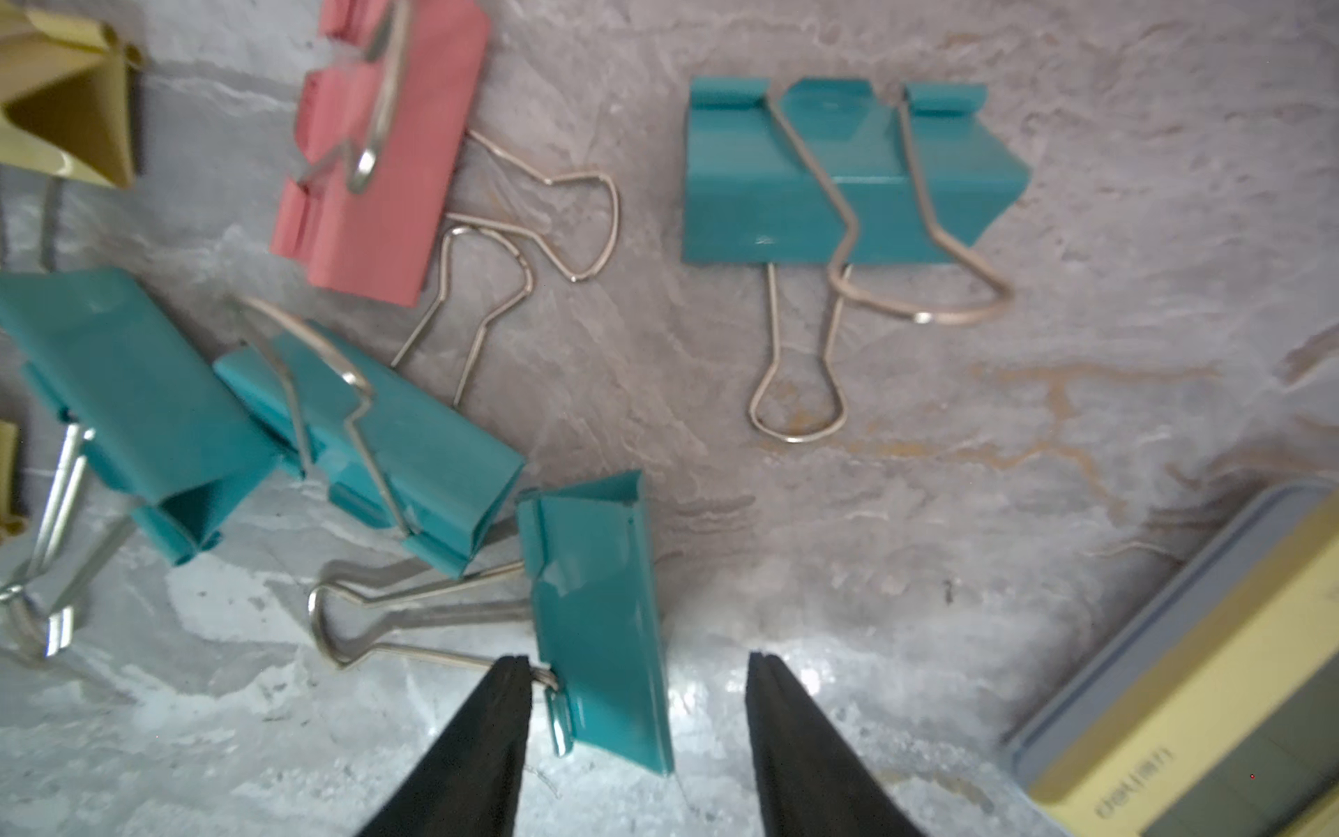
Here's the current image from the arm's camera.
The teal binder clip at (420, 475) won't move. To reach it, does the pink clip at (360, 234) go up or down in the image?
Answer: down
With fingers that open to 53 millimeters, is the teal binder clip at (420, 475) narrow enough for the gripper to close around it?
Answer: yes
right or left: to end up in the horizontal centre of the frame, which way does the teal binder clip at (420, 475) move?
Answer: right
